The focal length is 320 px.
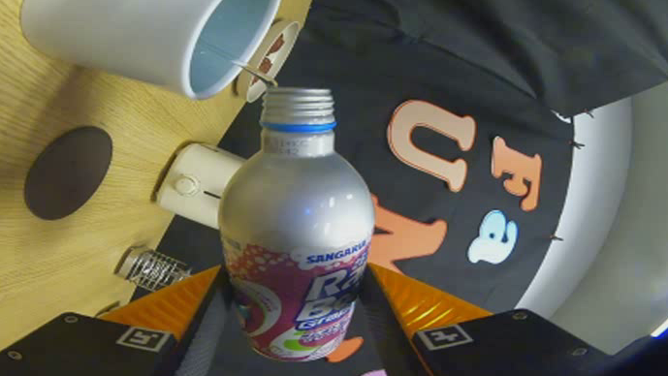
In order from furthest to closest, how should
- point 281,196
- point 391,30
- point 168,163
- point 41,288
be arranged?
point 391,30 → point 168,163 → point 41,288 → point 281,196

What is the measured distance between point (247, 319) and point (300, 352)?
3.4cm

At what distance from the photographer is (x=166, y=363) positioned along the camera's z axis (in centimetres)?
6.3

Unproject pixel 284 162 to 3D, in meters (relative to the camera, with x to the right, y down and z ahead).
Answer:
(-0.017, -0.010, 0.109)

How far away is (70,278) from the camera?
233 millimetres

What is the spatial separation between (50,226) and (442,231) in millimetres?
877

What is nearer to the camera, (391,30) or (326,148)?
(326,148)

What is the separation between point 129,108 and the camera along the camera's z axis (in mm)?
210

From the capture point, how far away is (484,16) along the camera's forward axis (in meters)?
0.70

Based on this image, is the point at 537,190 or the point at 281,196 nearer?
the point at 281,196

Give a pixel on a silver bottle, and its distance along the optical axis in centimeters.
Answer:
(295, 203), 10.4 centimeters

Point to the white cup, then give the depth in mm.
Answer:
[143, 14], 67 mm

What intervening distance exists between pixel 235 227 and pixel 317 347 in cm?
8.8

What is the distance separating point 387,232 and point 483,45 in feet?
2.26

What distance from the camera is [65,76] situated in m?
0.11

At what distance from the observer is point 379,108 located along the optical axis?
0.83 m

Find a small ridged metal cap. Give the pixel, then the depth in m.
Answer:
(153,267), 0.438 m

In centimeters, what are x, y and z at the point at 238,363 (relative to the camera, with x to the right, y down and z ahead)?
(-24.0, 57.1, 72.7)

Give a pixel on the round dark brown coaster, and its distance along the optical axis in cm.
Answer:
[68, 172], 16.7 cm

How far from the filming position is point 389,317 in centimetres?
10.7

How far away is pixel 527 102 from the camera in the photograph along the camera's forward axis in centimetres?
92.1
